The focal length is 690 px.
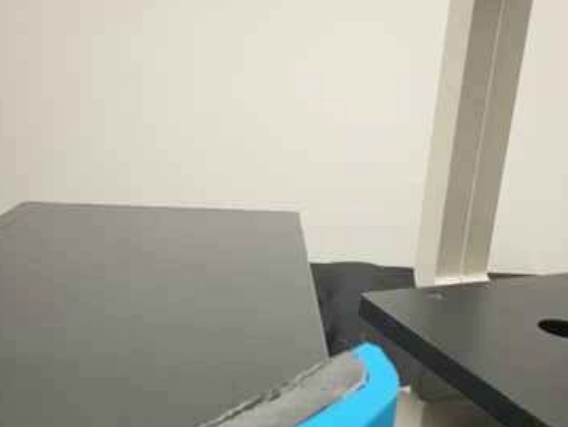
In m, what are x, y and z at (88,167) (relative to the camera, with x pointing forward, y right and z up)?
(1.050, -0.292, 0.067)

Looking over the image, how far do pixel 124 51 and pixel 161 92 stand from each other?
0.07m

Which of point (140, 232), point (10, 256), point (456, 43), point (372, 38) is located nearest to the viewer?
point (456, 43)

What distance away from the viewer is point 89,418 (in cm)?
27.3

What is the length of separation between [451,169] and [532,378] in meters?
0.15

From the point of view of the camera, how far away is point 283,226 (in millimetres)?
586

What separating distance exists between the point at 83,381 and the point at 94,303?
9.5 centimetres

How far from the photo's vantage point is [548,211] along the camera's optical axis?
41.86 inches

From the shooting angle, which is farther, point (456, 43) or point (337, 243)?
point (337, 243)

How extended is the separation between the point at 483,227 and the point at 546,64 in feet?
2.27

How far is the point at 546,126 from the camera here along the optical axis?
103.5 centimetres

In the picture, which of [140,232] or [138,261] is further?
[140,232]

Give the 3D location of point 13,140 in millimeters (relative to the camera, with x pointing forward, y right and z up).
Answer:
(1048, -399, 106)

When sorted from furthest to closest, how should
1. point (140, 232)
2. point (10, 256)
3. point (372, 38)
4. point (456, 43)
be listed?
point (372, 38)
point (140, 232)
point (10, 256)
point (456, 43)

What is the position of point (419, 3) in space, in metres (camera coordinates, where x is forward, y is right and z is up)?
(0.981, 0.187, 0.286)

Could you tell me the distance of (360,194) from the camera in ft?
3.42

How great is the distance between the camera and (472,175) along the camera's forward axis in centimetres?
40.3

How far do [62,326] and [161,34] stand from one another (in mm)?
714

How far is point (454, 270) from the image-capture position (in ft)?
1.36

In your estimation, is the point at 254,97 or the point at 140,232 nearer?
the point at 140,232

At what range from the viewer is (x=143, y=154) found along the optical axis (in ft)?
3.42

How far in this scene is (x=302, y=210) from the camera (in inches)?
41.33

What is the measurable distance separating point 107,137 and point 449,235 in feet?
2.41
